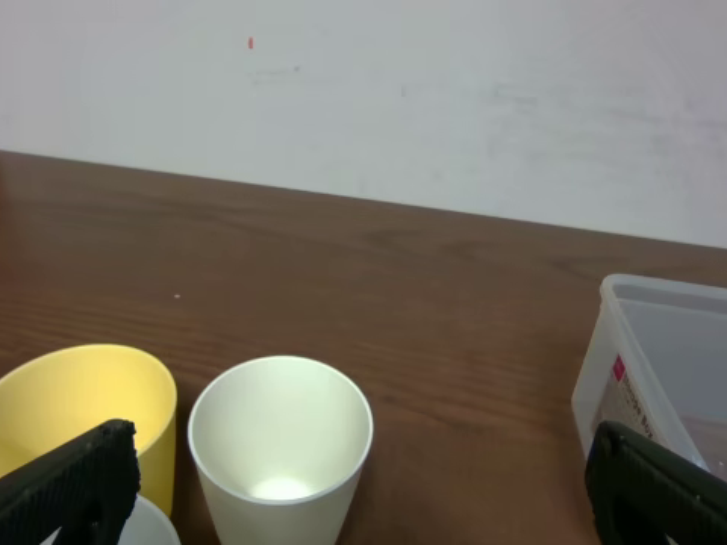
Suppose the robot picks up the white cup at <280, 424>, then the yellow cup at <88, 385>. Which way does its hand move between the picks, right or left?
left
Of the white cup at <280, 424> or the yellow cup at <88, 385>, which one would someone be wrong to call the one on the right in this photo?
the yellow cup
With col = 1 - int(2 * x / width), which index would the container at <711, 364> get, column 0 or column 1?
column 0
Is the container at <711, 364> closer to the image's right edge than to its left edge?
yes
